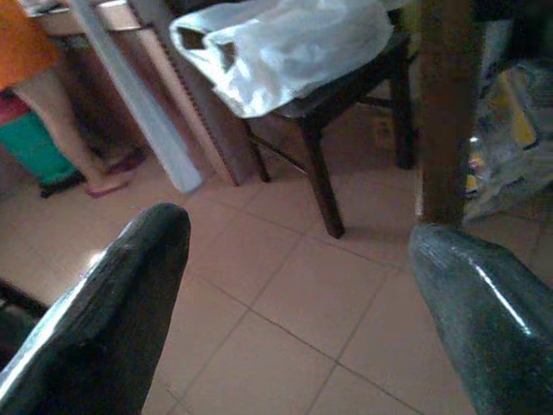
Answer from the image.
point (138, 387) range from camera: 71 mm
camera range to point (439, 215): 665 mm
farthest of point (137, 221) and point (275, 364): point (275, 364)
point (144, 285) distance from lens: 69 mm
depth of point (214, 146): 1198 mm
